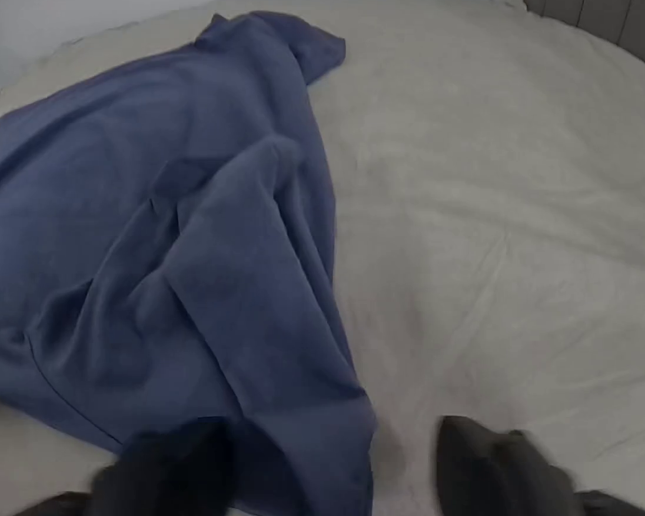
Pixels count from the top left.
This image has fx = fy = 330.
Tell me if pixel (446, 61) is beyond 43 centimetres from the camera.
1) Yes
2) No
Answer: 2
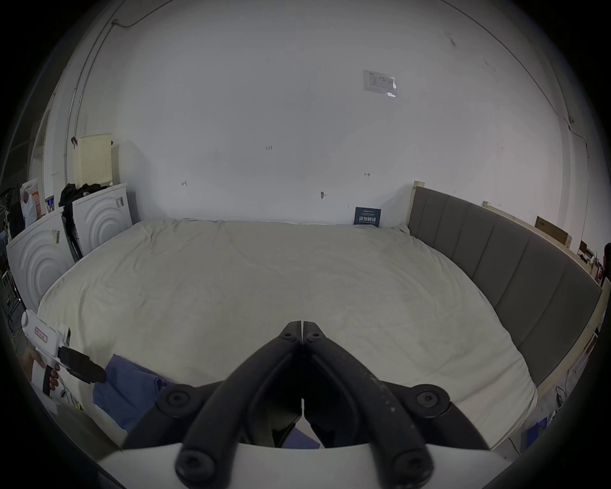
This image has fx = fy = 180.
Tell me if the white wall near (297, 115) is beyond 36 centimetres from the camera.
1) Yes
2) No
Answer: 1
